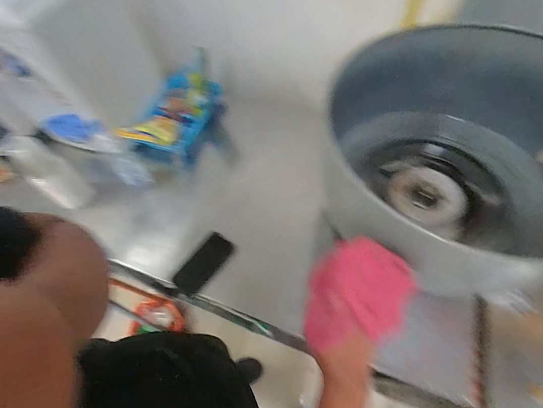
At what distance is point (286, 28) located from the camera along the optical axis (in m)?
0.843

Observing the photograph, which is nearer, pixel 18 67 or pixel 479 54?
pixel 479 54

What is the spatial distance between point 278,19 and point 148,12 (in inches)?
14.95

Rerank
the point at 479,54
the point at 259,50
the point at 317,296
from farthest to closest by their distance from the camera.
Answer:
the point at 259,50 > the point at 479,54 > the point at 317,296

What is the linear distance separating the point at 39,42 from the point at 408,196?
0.912 m

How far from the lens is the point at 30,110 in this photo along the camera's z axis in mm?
830

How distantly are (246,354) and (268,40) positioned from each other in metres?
1.268

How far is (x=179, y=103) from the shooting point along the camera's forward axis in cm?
90.8

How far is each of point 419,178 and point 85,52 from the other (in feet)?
2.763

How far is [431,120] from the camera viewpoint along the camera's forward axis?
65.9cm

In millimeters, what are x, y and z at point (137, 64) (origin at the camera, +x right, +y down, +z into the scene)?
(-482, -498, 1009)

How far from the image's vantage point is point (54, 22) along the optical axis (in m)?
0.606

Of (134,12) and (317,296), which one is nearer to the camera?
(317,296)

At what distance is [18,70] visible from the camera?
2.264 ft

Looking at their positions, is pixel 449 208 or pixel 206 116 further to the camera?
pixel 206 116

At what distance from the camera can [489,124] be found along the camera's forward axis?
0.612m

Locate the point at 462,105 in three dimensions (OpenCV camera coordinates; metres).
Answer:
(0.420, -0.216, 0.620)

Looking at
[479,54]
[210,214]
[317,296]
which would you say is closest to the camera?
[317,296]

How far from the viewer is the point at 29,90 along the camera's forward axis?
2.527ft

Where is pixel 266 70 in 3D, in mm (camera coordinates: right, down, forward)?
(-18, -454, 962)

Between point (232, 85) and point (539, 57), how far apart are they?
2.599ft

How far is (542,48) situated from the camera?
0.509m

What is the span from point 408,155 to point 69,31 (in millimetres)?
827
